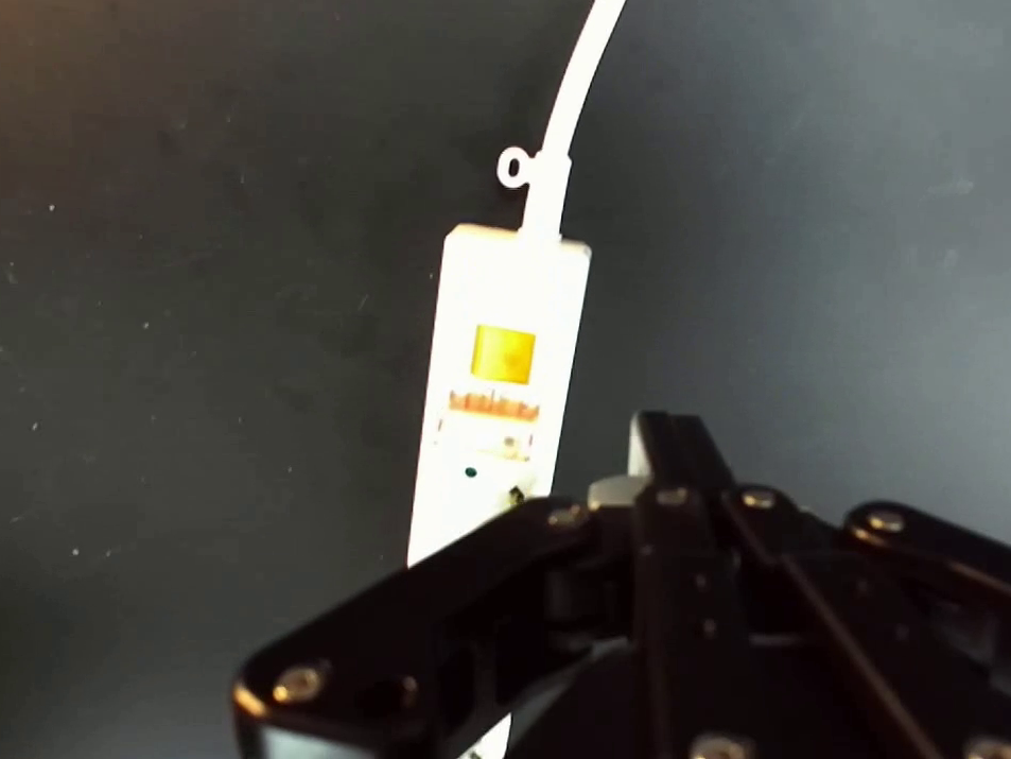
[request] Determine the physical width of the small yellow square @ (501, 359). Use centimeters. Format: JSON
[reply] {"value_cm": 2.1}
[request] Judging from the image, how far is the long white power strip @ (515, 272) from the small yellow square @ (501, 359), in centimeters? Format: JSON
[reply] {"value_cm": 3.1}
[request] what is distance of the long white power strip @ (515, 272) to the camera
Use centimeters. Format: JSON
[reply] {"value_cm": 26.6}
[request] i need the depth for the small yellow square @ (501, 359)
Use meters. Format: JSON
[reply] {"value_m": 0.274}
